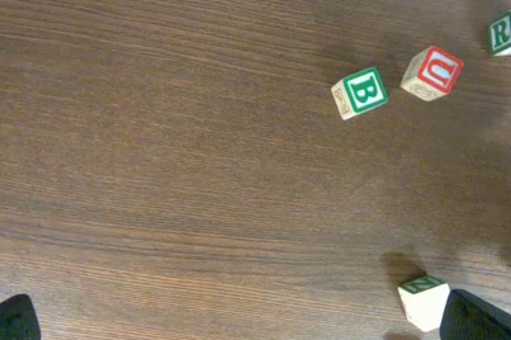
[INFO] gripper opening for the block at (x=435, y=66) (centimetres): 4
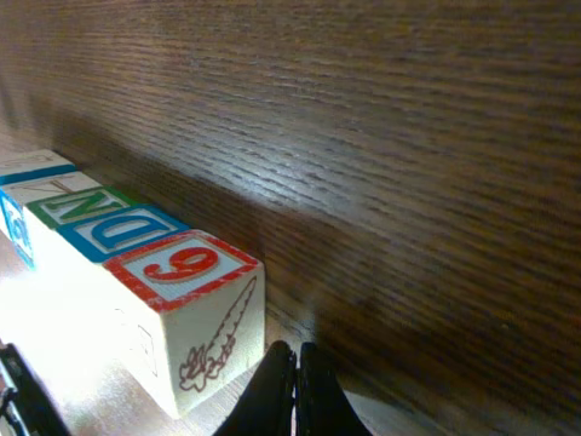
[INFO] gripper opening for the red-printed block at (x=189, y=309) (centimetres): 4
